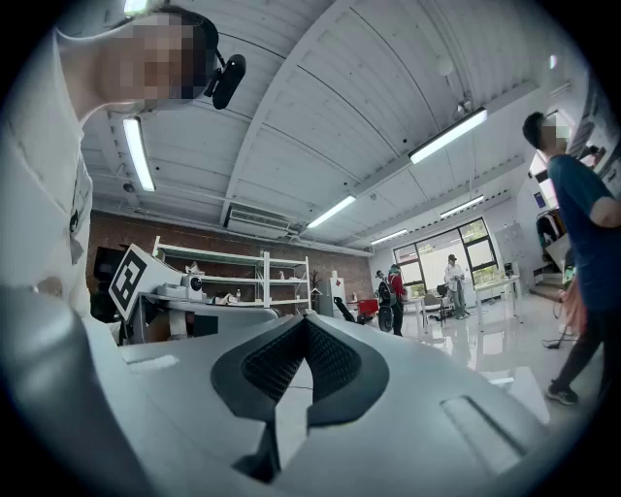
Prompt: Range to the spot at pixel [325, 118]? In feet, please.
Response: 4.5 ft.

Prompt: How far apart, point to point, are the spot at pixel [402, 210] and the spot at pixel [325, 118]? In feet, please.
Response: Just about 10.0 ft.

Prompt: If you stretched a string from the spot at pixel [212, 182] straight to the spot at pixel [296, 238], how long would it be? In feet, please.
Response: Somewhere around 7.5 ft.

Prompt: Please tell me the depth of the spot at pixel [402, 210] as seen from the camera. In feet, please.
Response: Depth: 11.1 ft.

Prompt: How far is the spot at pixel [378, 161] from where the picture was taken? In feet, please.
Response: The spot at pixel [378, 161] sits about 6.5 ft away.

Prompt: Quick one: depth of the spot at pixel [211, 186]? In feet, please.
Response: It's 7.1 ft away.

